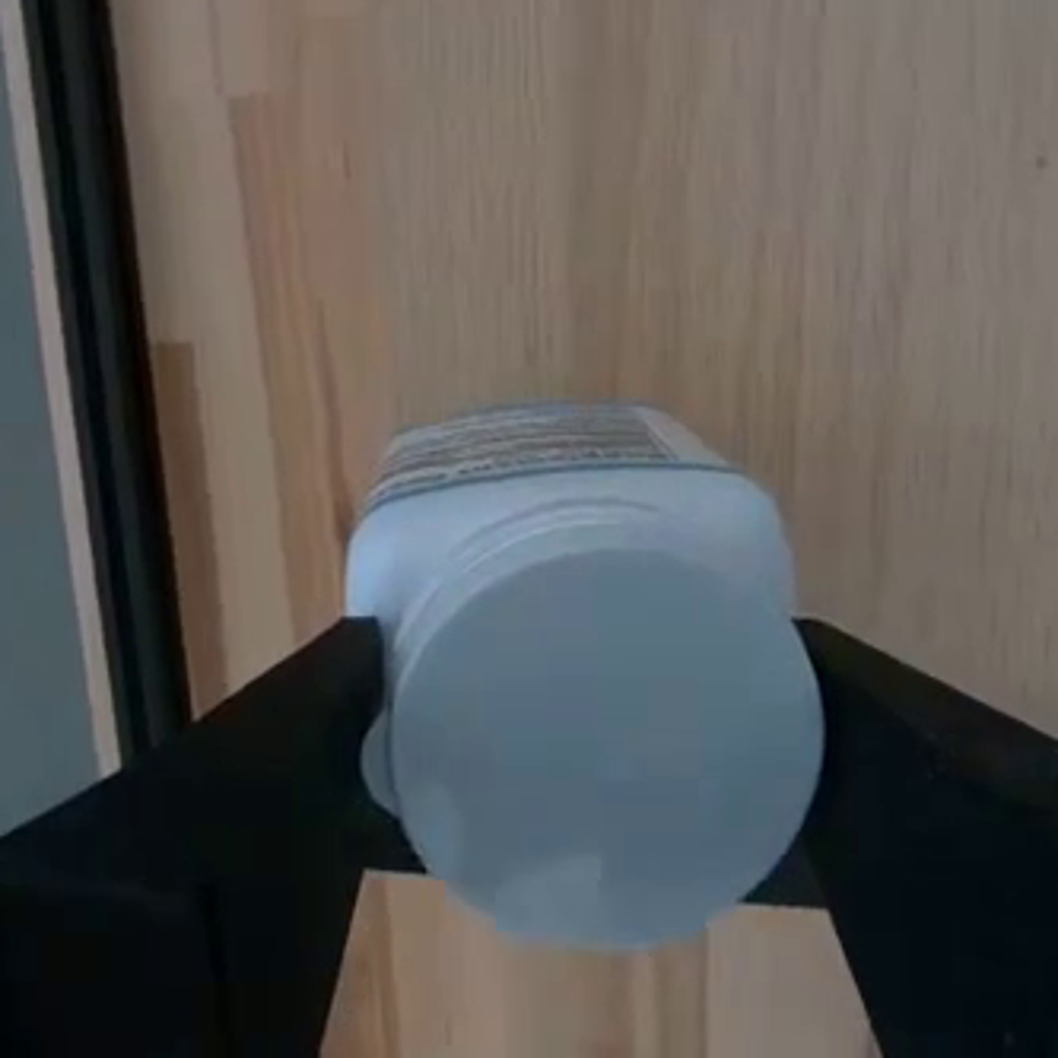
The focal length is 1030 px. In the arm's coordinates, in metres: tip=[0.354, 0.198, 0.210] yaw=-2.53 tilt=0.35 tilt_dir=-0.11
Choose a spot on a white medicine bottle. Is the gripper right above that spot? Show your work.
White medicine bottle: at (576, 713)
Spot straight below the gripper: (597, 675)
Offset right in the picture: about 0.002 m
Offset up in the picture: about 0.003 m
Picture right, in the arm's axes = (cos(yaw), sin(yaw)) = (cos(-2.53), sin(-2.53)) = (-0.819, -0.574)
Picture up, in the arm's axes = (-sin(yaw), cos(yaw)) = (0.574, -0.819)
Move = offset right * picture right + offset up * picture up = 0.002 * (-0.819, -0.574) + 0.003 * (0.574, -0.819) = (0.000, -0.004) m
Goal = tip + move = (0.354, 0.198) + (0.000, -0.004) = (0.354, 0.194) m
Distance to move = sqrt(0.000^2 + (-0.004)^2) = 0.004 m
Lined up (within 0.02 m)? 0.004 < 0.02, so yes
